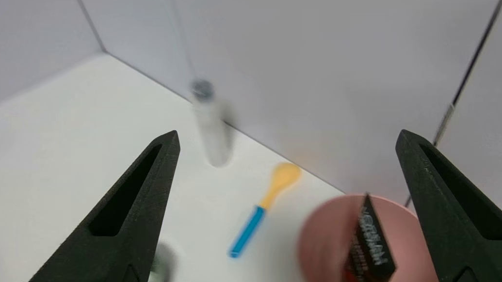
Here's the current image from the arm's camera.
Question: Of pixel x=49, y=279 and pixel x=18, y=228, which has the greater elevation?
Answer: pixel x=49, y=279

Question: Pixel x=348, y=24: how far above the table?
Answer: 257 mm

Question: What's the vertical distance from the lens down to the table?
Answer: 401 mm

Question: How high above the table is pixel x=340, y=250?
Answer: 18 mm

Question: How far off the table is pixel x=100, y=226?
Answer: 333 mm

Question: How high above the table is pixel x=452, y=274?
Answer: 317 mm

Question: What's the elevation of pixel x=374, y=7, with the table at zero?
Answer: 279 mm

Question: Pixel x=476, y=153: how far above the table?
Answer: 170 mm

